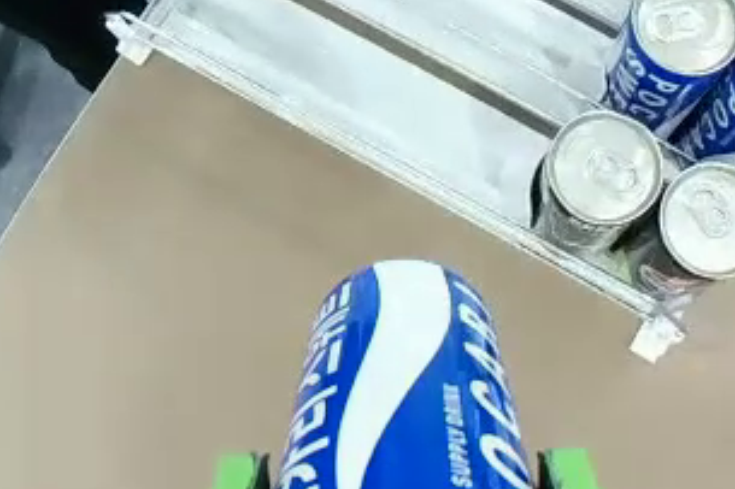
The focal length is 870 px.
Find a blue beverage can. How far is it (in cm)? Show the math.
Pixel: (680, 37)
Opposite edges: (627, 25), (716, 73)
Size in pixels = √((716 - 627)² + (73 - 25)²) = 101 px
Physical size ≈ 4.5 cm
Depth = focal length × physical size / size in pixels = 870 × 4.5 / 101 = 38.8 cm
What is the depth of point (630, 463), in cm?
46.9
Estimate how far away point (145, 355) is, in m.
0.495
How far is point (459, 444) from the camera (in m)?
0.134
